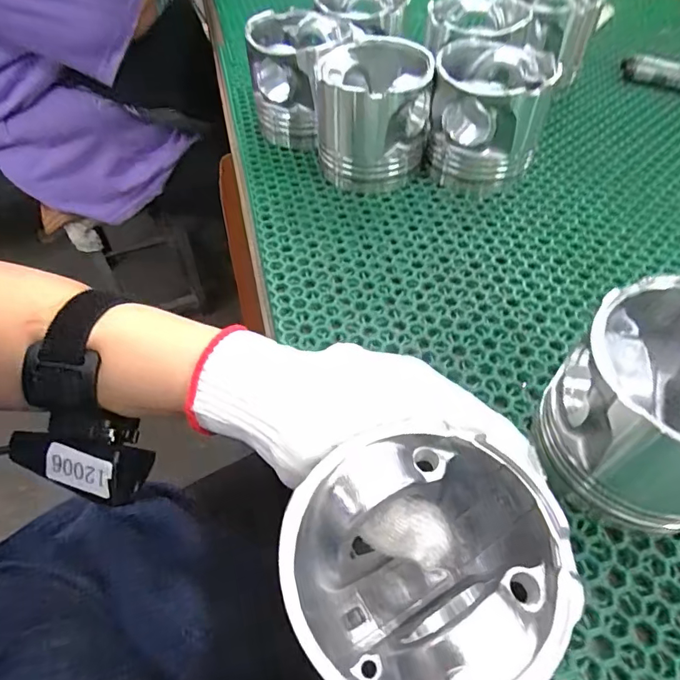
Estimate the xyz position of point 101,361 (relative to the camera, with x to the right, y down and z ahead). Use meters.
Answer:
(-0.114, 0.010, 0.225)

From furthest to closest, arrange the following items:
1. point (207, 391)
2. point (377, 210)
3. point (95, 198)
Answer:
point (95, 198), point (377, 210), point (207, 391)

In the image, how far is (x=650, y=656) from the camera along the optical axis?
0.204 metres

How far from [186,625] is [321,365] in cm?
27.3

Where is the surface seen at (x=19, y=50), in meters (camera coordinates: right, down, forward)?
(-0.416, -0.376, 0.609)

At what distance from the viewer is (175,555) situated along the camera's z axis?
38.6cm

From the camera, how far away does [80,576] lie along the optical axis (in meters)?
0.345

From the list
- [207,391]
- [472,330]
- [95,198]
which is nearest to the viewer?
[207,391]

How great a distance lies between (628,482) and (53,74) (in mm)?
801

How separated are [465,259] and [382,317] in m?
0.086

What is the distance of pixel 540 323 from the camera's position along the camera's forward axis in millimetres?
317

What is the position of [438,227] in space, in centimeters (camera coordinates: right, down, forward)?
(8.0, -9.1, 38.0)

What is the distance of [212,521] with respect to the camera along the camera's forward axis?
1.399ft

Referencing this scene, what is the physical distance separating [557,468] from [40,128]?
82.2 cm

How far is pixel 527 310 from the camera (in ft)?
1.065

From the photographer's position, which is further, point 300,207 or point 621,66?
point 621,66

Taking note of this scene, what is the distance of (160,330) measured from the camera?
232mm

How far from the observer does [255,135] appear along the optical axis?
0.461 m

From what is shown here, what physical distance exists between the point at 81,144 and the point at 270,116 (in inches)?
17.87

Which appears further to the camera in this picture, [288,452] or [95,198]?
[95,198]

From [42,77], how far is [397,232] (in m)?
0.593

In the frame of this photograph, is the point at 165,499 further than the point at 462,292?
Yes

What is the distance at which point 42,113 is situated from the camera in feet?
2.243
